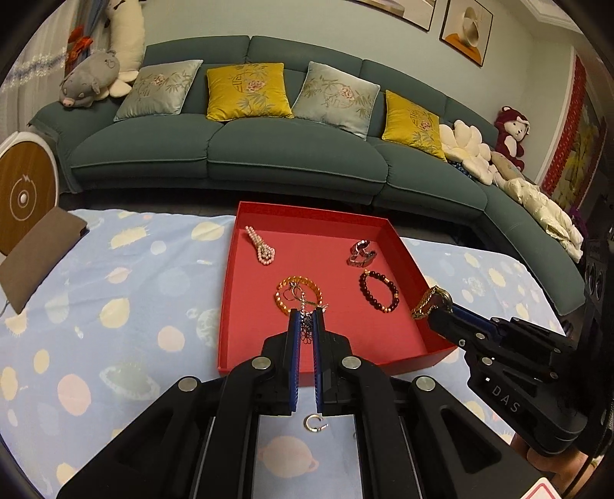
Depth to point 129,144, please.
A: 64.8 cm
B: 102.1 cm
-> A: 64.8 cm
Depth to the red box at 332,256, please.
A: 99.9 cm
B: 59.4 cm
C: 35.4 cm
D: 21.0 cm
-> C: 35.4 cm
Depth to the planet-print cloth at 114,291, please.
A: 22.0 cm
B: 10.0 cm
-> A: 22.0 cm
